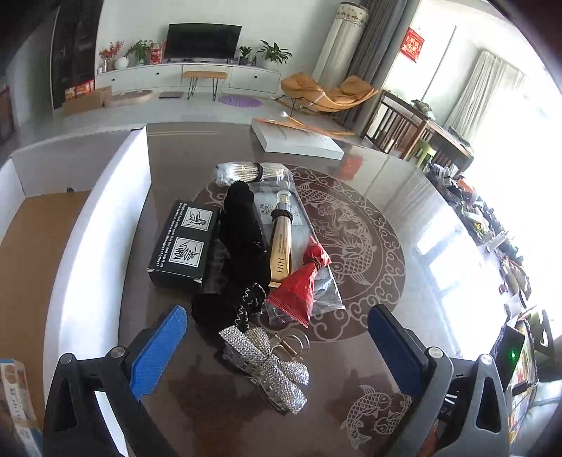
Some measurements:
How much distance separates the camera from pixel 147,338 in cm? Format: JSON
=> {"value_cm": 7.0}
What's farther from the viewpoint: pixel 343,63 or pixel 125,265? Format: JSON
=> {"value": "pixel 343,63"}
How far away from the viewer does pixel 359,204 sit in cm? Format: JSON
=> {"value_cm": 40.1}
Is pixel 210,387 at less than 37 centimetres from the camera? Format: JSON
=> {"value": true}
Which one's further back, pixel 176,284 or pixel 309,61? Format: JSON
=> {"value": "pixel 309,61"}
